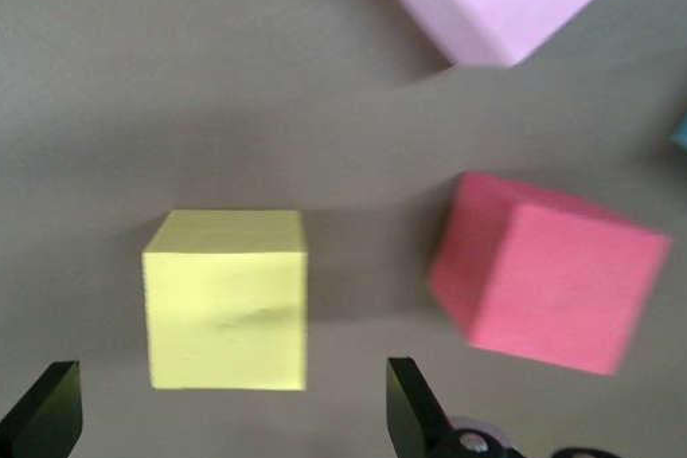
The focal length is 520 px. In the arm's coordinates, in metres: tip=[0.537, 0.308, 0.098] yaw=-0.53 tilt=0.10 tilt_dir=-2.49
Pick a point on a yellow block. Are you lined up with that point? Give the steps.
Yellow block: pixel (225, 270)
Spot straight below the gripper: (243, 310)
Error right in the picture ≈ -0.007 m
Error up in the picture ≈ 0.017 m
Picture right, in the arm's axes = (cos(yaw), sin(yaw)) = (cos(-0.53), sin(-0.53)) = (0.863, -0.506)
Picture up, in the arm's axes = (-sin(yaw), cos(yaw)) = (0.506, 0.863)
Move = error right × picture right + error up × picture up = -0.007 × (0.863, -0.506) + 0.017 × (0.506, 0.863) = (0.003, 0.018) m
Target = tip + move = (0.537, 0.308) + (0.003, 0.018) = (0.540, 0.326) m
Length of the move = √(0.003² + 0.018²) = 0.018 m
Lined up (within 0.02 m)? 0.018 < 0.02, so yes
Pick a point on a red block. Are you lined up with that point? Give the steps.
Red block: pixel (543, 277)
Spot straight below the gripper: (243, 310)
Error right in the picture ≈ 0.117 m
Error up in the picture ≈ 0.012 m
Picture right, in the arm's axes = (cos(yaw), sin(yaw)) = (cos(-0.53), sin(-0.53)) = (0.863, -0.506)
Picture up, in the arm's axes = (-sin(yaw), cos(yaw)) = (0.506, 0.863)
Move = error right × picture right + error up × picture up = 0.117 × (0.863, -0.506) + 0.012 × (0.506, 0.863) = (0.107, -0.049) m
Target = tip + move = (0.537, 0.308) + (0.107, -0.049) = (0.644, 0.259) m
Length of the move = √(0.107² + (-0.049)²) = 0.118 m
Lined up (within 0.02 m)? 0.118 ≥ 0.02, so no
